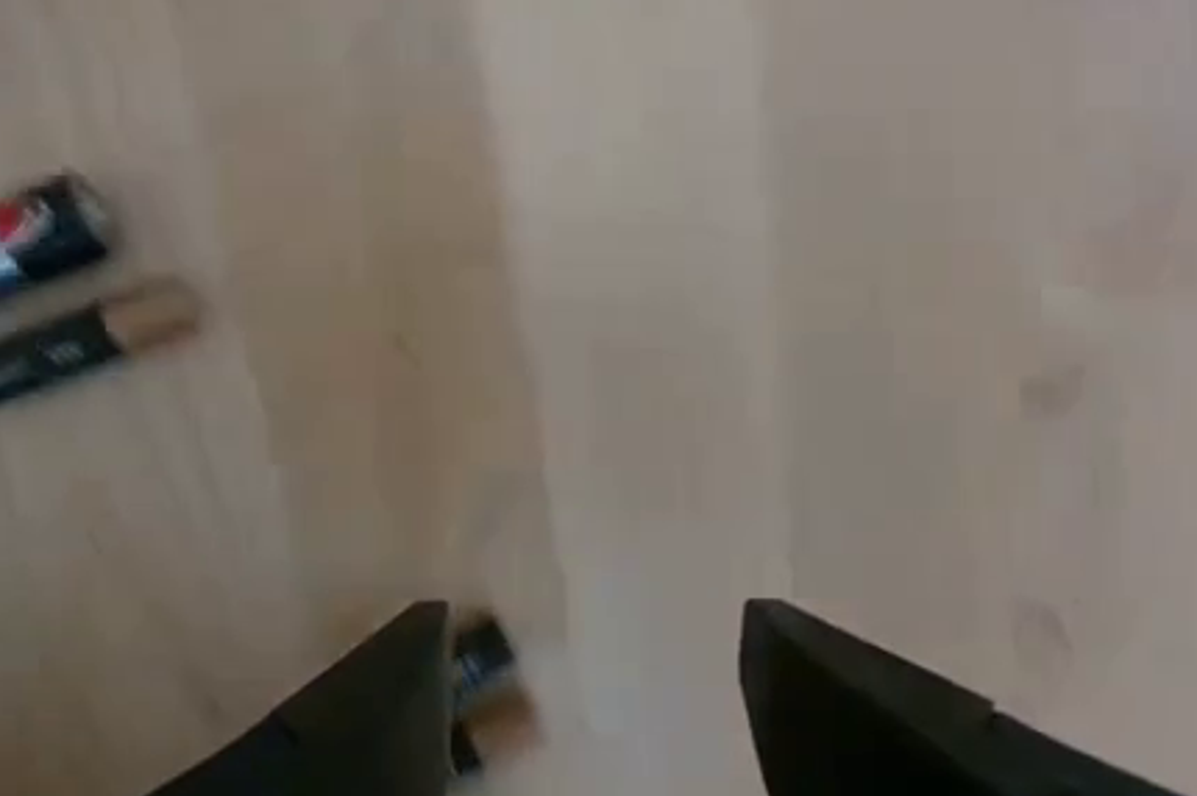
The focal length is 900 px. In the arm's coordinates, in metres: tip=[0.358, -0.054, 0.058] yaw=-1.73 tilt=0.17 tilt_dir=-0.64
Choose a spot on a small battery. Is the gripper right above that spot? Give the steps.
Small battery: pixel (40, 235)
Going straight down, the gripper lands at: (546, 513)
Gap right in the picture ≈ -0.081 m
Gap up in the picture ≈ 0.050 m
Picture right, in the arm's axes = (cos(yaw), sin(yaw)) = (cos(-1.73), sin(-1.73)) = (-0.159, -0.987)
Picture up, in the arm's axes = (-sin(yaw), cos(yaw)) = (0.987, -0.159)
Move = gap right * picture right + gap up * picture up = -0.081 * (-0.159, -0.987) + 0.050 * (0.987, -0.159) = (0.062, 0.072) m
Target = tip + move = (0.358, -0.054) + (0.062, 0.072) = (0.420, 0.018) m
Length of the move = sqrt(0.062^2 + 0.072^2) = 0.095 m
Lined up (within 0.02 m)? 0.095 >= 0.02, so no
